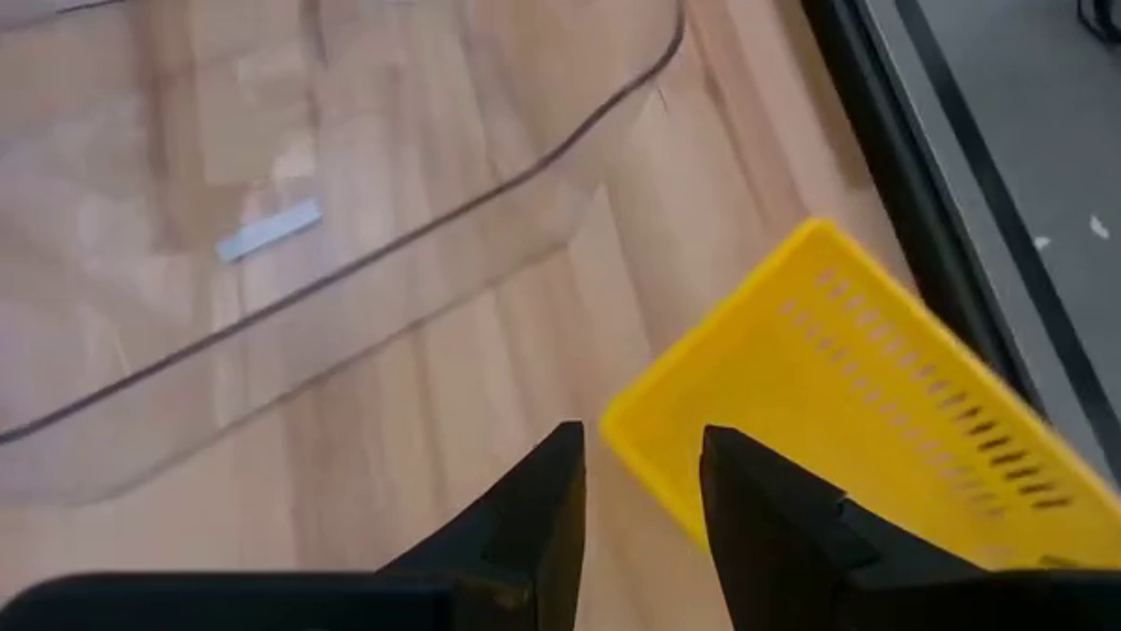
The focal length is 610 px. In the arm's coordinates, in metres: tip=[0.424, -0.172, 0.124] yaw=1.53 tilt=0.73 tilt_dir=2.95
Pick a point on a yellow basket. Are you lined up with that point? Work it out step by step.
Yellow basket: pixel (817, 364)
Where the gripper would land, going straight down: (571, 508)
Gap right in the picture ≈ 0.102 m
Gap up in the picture ≈ 0.059 m
Picture right, in the arm's axes = (cos(yaw), sin(yaw)) = (cos(1.53), sin(1.53)) = (0.041, 0.999)
Picture up, in the arm's axes = (-sin(yaw), cos(yaw)) = (-0.999, 0.041)
Move = gap right × picture right + gap up × picture up = 0.102 × (0.041, 0.999) + 0.059 × (-0.999, 0.041) = (-0.055, 0.104) m
Target = tip + move = (0.424, -0.172) + (-0.055, 0.104) = (0.369, -0.068) m
Length of the move = √((-0.055)² + 0.104²) = 0.118 m
Lined up (within 0.02 m)? 0.118 ≥ 0.02, so no
